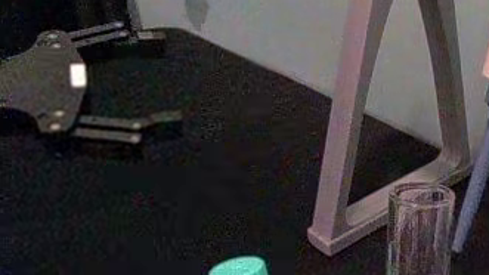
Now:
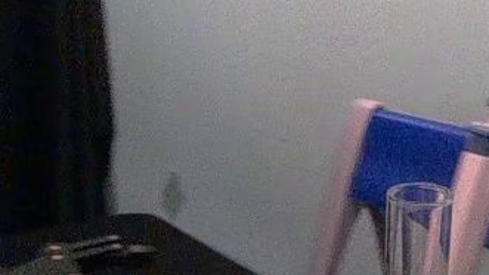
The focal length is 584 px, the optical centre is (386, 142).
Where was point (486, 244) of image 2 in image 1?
out of view
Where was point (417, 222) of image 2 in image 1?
moved
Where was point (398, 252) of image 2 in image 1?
moved
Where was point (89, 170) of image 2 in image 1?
out of view
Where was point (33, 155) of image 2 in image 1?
out of view
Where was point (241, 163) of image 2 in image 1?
out of view
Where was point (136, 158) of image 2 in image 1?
out of view
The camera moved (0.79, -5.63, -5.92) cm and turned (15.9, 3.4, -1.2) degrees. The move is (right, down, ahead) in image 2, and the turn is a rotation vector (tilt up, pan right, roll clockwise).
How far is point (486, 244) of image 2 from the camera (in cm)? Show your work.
Match in image 1: out of view, so can't triangulate
Depth by eye ≈ 34.8 cm
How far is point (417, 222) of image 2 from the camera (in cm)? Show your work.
Match in image 1: it moved, so can't triangulate
Depth by eye ≈ 13.6 cm
